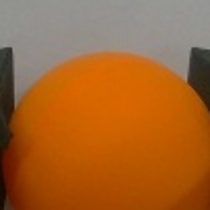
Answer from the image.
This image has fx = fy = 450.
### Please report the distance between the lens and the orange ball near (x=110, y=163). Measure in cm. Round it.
7 cm

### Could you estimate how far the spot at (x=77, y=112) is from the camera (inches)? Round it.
3 in

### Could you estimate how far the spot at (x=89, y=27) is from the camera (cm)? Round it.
13 cm

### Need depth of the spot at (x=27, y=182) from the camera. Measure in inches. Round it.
3 in

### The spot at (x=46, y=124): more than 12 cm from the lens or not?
no

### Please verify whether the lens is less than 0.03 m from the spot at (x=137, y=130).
no

